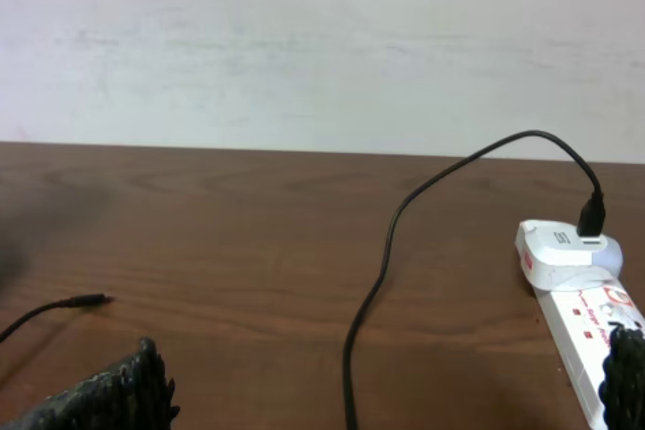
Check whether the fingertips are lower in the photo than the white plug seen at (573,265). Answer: Yes.
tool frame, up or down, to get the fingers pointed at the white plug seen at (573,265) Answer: Down.
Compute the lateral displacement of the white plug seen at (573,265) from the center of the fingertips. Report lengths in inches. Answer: 5.7 inches to the right.
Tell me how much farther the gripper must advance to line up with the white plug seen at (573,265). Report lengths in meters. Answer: 0.213 meters.
